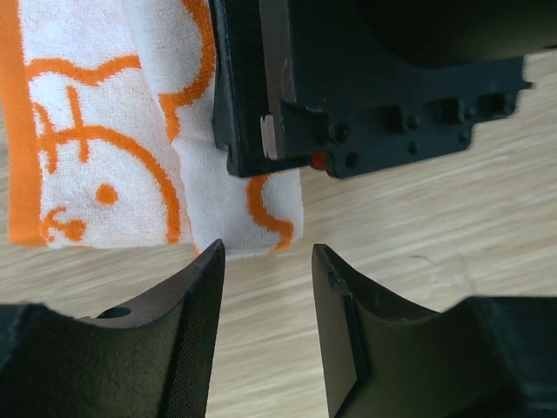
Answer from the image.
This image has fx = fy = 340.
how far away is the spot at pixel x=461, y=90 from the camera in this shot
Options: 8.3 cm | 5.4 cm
8.3 cm

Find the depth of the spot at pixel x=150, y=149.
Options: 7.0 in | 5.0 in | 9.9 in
7.0 in

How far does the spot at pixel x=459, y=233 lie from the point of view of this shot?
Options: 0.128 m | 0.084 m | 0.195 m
0.195 m

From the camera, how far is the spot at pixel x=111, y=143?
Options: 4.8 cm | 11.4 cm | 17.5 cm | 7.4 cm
17.5 cm

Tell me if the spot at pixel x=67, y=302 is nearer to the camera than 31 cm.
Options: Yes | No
Yes

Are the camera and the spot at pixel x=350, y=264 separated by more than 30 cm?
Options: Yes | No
No

